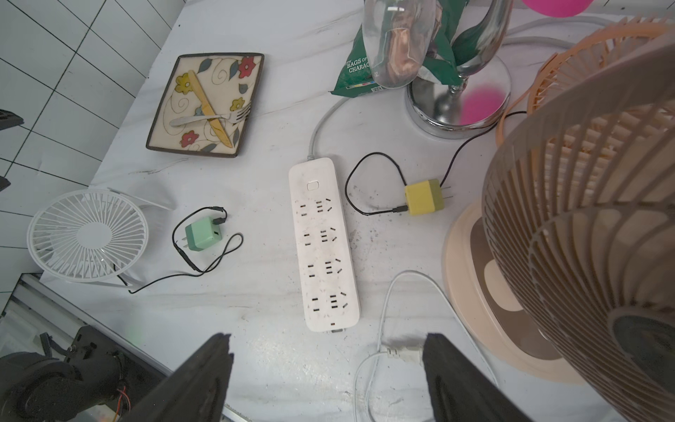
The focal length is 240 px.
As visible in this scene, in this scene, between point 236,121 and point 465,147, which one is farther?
point 236,121

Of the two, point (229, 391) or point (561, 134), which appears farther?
point (229, 391)

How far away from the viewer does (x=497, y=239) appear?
0.191m

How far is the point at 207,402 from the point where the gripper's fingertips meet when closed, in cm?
4.6

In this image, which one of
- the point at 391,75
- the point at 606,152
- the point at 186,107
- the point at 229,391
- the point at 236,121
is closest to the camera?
the point at 606,152

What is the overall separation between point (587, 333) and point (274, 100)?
490mm

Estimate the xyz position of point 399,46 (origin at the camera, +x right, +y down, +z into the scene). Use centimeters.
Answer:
(6.8, -15.3, 23.5)

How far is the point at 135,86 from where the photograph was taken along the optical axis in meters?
0.556

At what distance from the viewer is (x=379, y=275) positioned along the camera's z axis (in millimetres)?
341

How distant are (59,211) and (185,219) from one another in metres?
0.220

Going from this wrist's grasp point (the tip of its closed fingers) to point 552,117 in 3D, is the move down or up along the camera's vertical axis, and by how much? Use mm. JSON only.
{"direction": "up", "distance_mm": 94}

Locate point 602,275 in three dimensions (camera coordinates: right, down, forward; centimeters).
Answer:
(14.0, 3.1, 12.2)

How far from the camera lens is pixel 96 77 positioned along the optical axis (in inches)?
19.51

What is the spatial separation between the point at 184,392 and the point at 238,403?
35.0cm

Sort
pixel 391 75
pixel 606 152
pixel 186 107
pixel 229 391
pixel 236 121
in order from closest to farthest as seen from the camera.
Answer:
pixel 606 152 → pixel 391 75 → pixel 229 391 → pixel 236 121 → pixel 186 107

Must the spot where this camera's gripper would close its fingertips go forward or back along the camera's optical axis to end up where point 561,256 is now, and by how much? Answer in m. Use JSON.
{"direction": "forward", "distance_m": 0.047}

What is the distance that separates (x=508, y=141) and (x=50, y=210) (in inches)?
25.95

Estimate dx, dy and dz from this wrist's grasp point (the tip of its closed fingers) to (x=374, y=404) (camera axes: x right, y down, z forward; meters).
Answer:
(0.055, 0.180, 0.207)

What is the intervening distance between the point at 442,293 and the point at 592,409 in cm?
18.3

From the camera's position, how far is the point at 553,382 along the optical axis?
0.899ft

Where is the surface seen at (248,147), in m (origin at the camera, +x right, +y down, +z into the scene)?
(-0.153, -0.110, 0.438)

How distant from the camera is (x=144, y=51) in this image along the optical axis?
21.73 inches

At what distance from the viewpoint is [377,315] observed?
32.9 centimetres

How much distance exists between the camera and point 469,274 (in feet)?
0.984

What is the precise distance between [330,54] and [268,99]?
0.145 meters

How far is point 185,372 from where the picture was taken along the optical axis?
70mm

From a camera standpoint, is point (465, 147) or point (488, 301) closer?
point (488, 301)
